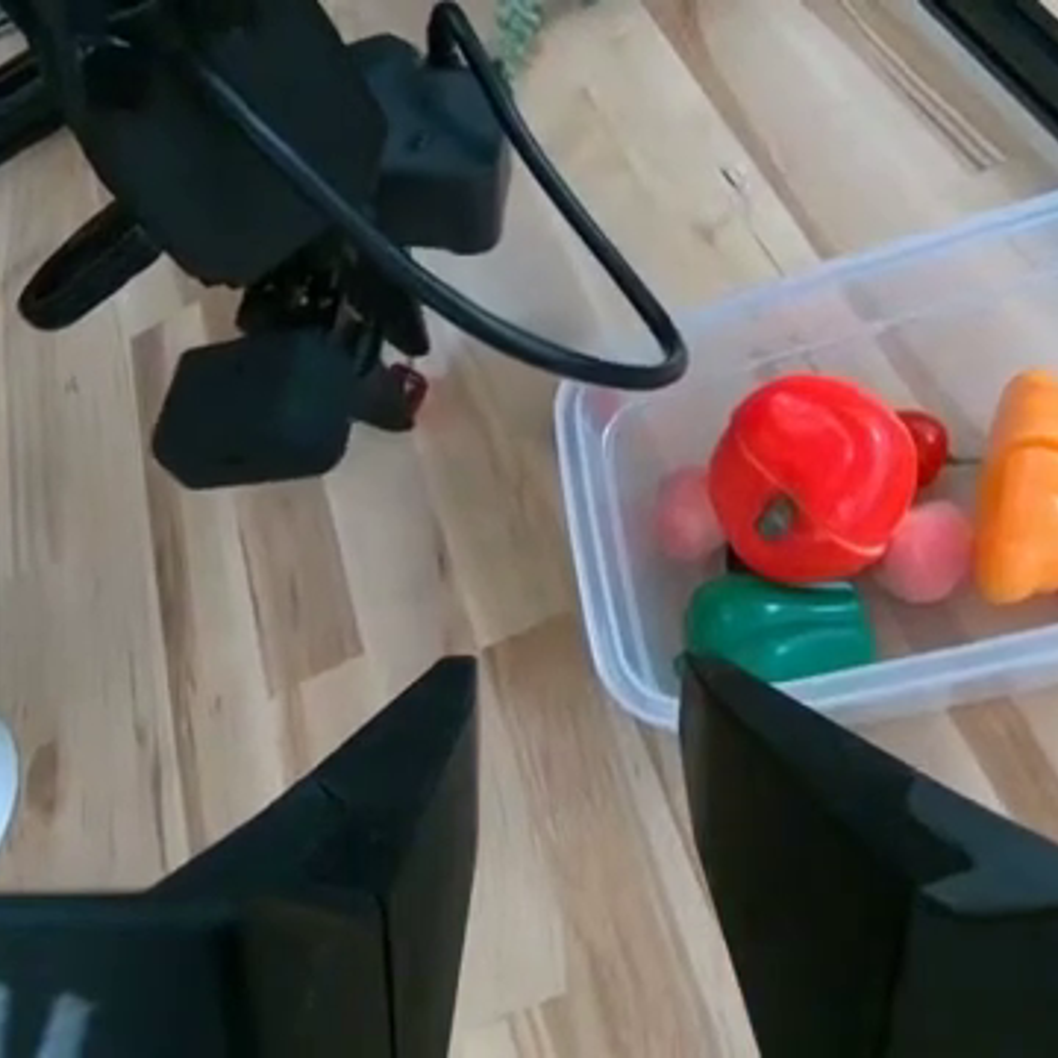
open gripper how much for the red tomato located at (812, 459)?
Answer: Roughly 5.2 centimeters.
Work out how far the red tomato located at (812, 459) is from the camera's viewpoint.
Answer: Roughly 26.3 centimeters.
